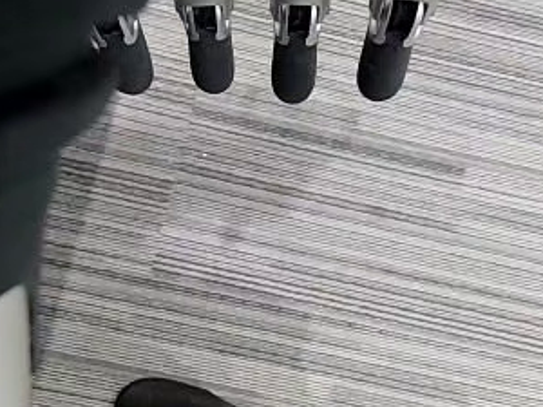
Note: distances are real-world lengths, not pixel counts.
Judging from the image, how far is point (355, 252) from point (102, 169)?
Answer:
Straight line: 0.292 metres.
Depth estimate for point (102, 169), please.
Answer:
About 0.619 metres from the camera.
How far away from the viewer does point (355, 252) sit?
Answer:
The depth is 0.625 metres.
